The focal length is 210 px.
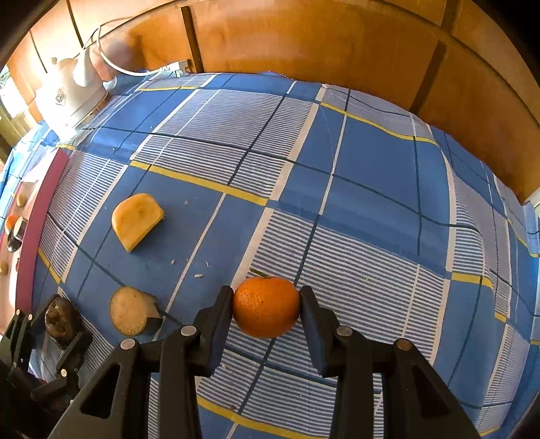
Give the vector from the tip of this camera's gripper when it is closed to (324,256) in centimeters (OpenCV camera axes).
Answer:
(4.1, -2.2, 1.3)

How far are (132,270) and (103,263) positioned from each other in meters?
0.038

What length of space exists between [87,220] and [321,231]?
232 mm

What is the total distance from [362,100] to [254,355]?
31.4cm

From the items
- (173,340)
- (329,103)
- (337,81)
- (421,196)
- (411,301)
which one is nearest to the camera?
(173,340)

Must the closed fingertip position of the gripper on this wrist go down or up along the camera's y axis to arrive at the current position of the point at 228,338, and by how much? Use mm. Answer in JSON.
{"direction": "down", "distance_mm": 31}

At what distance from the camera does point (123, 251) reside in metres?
0.148

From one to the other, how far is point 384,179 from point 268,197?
111 mm

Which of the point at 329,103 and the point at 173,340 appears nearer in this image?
the point at 173,340

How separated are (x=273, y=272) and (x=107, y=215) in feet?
0.554

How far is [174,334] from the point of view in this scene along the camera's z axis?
71mm

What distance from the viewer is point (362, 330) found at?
0.122 m

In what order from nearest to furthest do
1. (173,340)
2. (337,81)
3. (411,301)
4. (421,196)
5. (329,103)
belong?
(173,340) < (411,301) < (421,196) < (329,103) < (337,81)

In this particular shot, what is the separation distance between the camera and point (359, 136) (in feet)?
0.615

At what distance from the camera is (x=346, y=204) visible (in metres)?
0.157

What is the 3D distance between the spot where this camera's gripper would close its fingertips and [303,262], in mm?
33

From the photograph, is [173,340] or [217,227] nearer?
[173,340]

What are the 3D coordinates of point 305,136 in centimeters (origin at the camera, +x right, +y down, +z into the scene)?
(4.0, -9.8, 18.7)

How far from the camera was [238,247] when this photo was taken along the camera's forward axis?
0.483 feet

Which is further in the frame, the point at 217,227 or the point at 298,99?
the point at 298,99

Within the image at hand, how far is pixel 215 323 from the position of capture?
0.081 m

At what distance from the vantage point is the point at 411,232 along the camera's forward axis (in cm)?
14.6

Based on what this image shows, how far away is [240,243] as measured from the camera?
148 millimetres

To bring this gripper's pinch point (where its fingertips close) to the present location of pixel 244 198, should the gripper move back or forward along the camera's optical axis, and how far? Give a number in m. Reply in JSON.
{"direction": "forward", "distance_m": 0.033}

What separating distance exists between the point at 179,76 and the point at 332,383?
47.1 cm

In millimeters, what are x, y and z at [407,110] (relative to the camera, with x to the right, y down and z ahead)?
(223, -197, 226)

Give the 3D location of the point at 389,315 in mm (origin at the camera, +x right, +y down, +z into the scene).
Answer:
(91, 58, 124)
